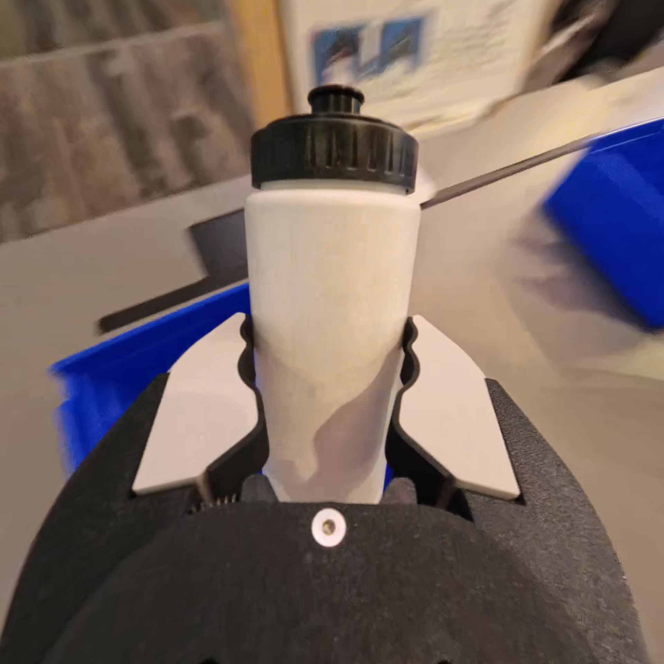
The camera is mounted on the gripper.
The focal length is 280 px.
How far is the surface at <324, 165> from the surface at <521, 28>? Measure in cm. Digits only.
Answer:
40.9
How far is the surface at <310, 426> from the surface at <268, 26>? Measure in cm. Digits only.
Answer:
29.2
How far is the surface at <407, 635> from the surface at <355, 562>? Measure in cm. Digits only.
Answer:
1.0
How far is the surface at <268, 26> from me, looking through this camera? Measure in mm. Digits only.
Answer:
213
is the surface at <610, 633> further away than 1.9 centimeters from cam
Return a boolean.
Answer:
True
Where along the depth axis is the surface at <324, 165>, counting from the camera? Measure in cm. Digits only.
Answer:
8.3
